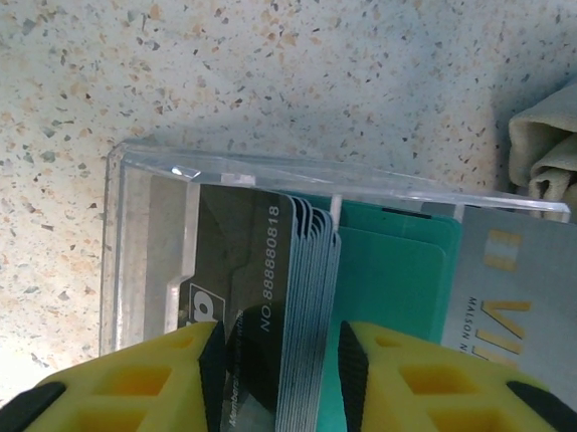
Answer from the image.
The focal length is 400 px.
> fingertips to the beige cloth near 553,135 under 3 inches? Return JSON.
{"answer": false}
